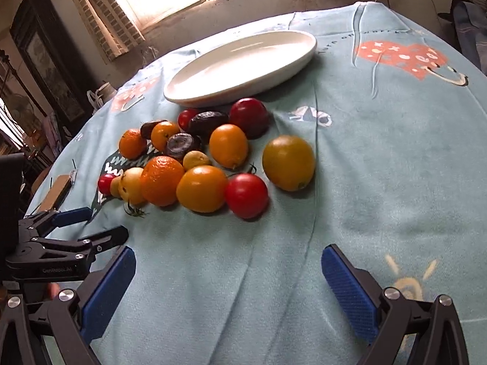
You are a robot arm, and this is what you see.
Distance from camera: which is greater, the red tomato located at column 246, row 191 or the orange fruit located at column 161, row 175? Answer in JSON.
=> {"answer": "orange fruit"}
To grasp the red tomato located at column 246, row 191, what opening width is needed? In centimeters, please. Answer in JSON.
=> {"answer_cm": 3.0}
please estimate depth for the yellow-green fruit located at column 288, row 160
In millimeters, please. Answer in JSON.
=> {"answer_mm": 142}
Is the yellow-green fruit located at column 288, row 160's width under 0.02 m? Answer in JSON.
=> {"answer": false}
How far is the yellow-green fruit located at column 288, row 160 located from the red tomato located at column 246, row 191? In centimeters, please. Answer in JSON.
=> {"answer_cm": 3.5}
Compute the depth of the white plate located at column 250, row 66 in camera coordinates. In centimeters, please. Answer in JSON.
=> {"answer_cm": 33.2}
